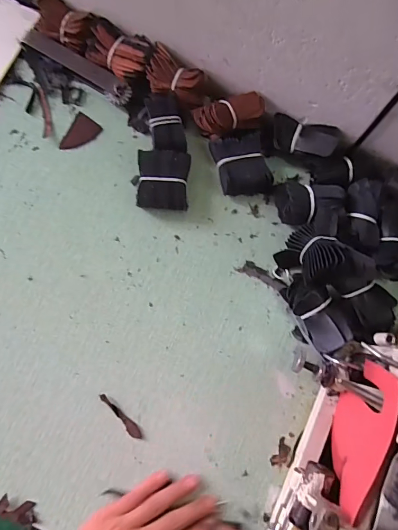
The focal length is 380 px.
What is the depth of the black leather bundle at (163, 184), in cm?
45.7
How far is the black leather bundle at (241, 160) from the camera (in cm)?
46.2
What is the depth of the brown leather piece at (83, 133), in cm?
47.5
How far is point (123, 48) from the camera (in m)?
0.446
